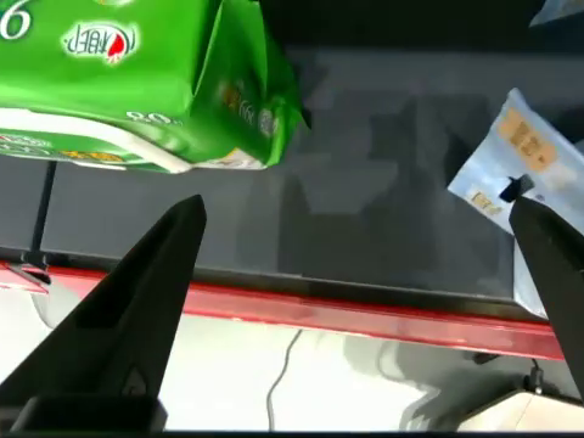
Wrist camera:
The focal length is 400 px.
Q: How far is pixel [150, 62] to pixel [184, 102], in mm?
A: 16 millimeters
Q: Checking: how far is pixel [150, 62] from my camera right now?
a) 130 millimeters
b) 187 millimeters
A: a)
Q: Pixel [184, 102] is how far from the camera?
a) 81 millimeters
b) 209 millimeters
c) 130 millimeters
d) 50 millimeters
A: c)
Q: I want to know how far pixel [341, 388] is from the camera.
a) 1077 millimeters
b) 548 millimeters
A: a)
Q: Tell me the distance from the viewpoint to pixel [327, 307].
a) 98 millimeters
b) 22 millimeters
c) 47 millimeters
d) 205 millimeters
A: d)
Q: Compute the depth of pixel [365, 128] in camera coordinates.
a) 215 millimeters
b) 468 millimeters
c) 46 millimeters
d) 99 millimeters
A: a)
